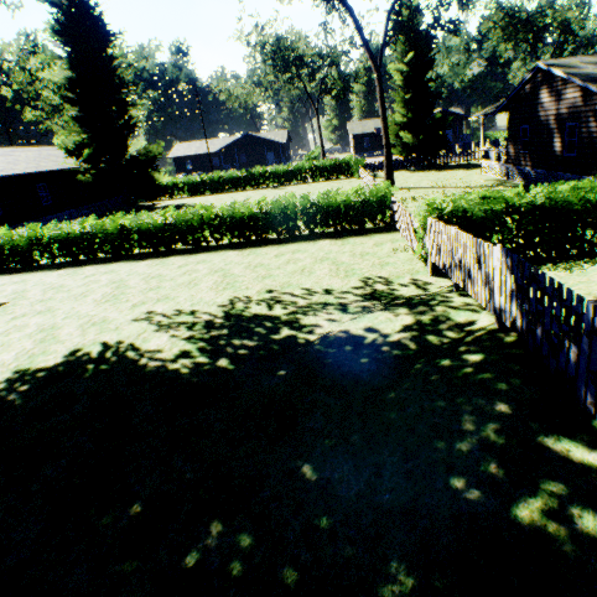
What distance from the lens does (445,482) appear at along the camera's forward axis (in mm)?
3975

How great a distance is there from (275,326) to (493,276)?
524 centimetres

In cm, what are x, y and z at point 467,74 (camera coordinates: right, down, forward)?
(3208, -4249, 7051)

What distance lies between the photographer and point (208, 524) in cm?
454

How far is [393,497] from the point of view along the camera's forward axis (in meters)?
4.05

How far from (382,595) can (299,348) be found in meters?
5.50

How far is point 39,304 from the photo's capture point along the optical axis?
14.3 metres

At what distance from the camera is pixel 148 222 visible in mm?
19094

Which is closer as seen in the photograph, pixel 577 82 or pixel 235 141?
pixel 577 82

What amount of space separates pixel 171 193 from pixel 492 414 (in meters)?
43.7

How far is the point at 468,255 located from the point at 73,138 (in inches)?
1374

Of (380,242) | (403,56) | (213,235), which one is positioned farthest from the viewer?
(403,56)

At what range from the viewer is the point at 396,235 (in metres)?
16.4

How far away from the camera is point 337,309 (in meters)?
10.4

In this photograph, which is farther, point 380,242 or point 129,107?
point 129,107

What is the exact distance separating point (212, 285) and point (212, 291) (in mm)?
647

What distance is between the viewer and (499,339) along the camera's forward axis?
6.18 metres

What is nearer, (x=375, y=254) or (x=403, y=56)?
(x=375, y=254)

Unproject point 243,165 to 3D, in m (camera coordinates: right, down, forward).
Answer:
(-9.88, -24.24, 70.59)

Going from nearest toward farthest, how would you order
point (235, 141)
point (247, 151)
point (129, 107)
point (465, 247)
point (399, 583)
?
point (399, 583) < point (465, 247) < point (129, 107) < point (235, 141) < point (247, 151)

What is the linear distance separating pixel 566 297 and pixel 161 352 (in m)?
8.17

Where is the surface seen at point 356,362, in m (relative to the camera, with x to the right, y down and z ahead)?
(1.02, 1.10, 7.02)

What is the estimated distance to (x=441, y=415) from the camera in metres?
4.90
